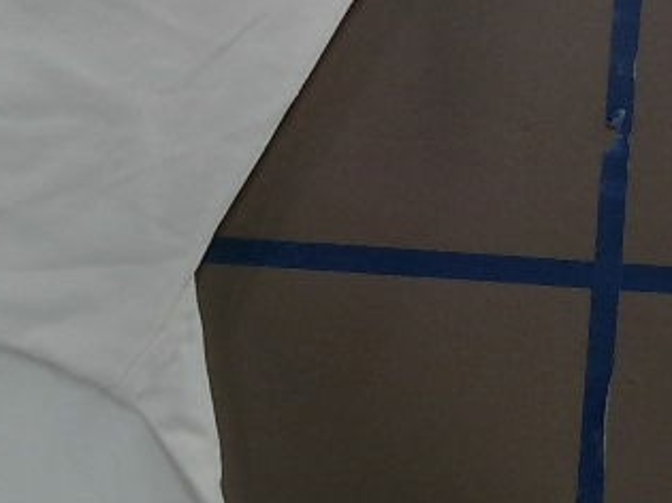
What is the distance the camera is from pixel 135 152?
36.6 centimetres

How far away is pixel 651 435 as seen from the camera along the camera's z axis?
0.359 m

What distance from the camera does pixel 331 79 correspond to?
1.182ft

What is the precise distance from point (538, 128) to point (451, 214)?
45 mm

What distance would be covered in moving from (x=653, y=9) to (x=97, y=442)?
0.257 meters

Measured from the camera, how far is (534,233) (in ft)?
1.174

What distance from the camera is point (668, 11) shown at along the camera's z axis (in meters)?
0.351

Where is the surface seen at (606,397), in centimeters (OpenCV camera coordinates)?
(10.0, 5.4, 35.9)

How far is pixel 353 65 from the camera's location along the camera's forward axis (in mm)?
359

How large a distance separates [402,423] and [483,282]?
6.0 cm

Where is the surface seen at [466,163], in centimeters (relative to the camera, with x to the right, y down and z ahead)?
(4.8, -3.2, 35.8)

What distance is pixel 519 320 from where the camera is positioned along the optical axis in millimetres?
360

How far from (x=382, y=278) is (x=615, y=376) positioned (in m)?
0.093

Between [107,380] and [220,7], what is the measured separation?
0.142 metres

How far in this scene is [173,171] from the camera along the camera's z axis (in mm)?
365

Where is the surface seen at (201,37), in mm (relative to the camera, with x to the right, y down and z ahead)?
(-49, -78, 362)

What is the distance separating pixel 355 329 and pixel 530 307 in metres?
0.065

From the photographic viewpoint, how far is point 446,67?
1.171 feet
